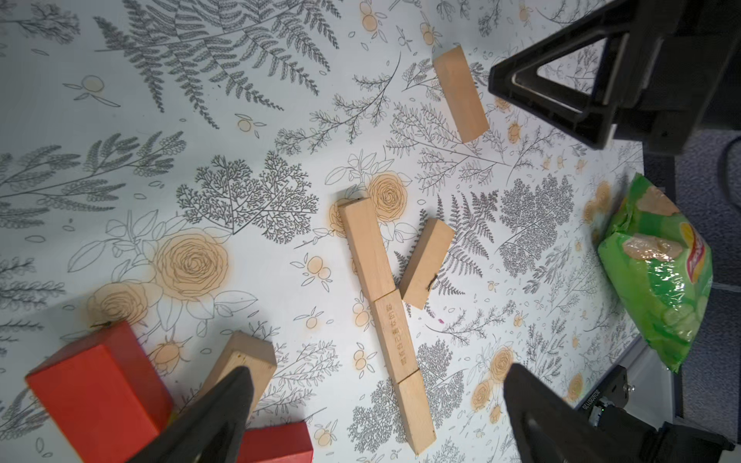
For the broad plain block at (436, 238), the width is 2.8 cm.
Ranking the red block at (98, 388) and the broad plain block at (436, 238) by depth, the farther comes out as the broad plain block.
Along its longest axis, the broad plain block at (436, 238) measures 7.4 cm.
